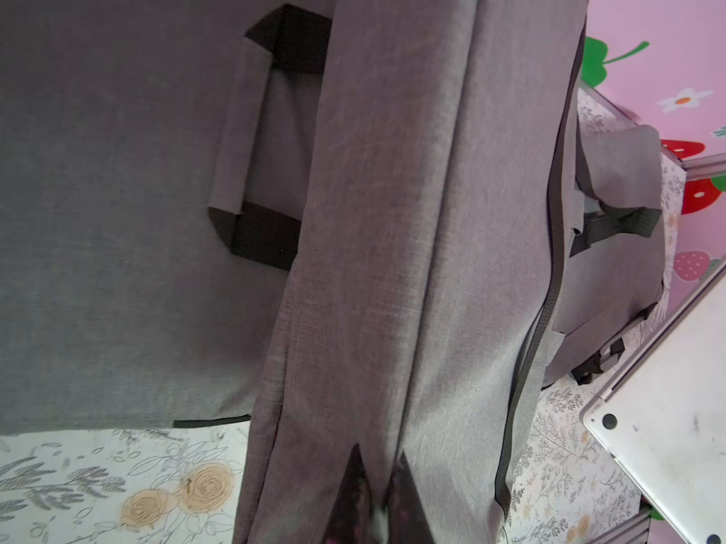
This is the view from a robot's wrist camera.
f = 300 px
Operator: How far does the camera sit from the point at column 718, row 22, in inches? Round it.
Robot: 13 in
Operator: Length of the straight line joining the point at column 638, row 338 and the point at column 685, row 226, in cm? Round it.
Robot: 29 cm
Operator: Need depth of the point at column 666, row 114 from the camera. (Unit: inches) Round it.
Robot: 19 in
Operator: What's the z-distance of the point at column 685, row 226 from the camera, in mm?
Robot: 632 mm
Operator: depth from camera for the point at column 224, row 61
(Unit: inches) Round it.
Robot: 8 in
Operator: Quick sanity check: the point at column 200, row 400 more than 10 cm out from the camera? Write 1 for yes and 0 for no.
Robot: 1
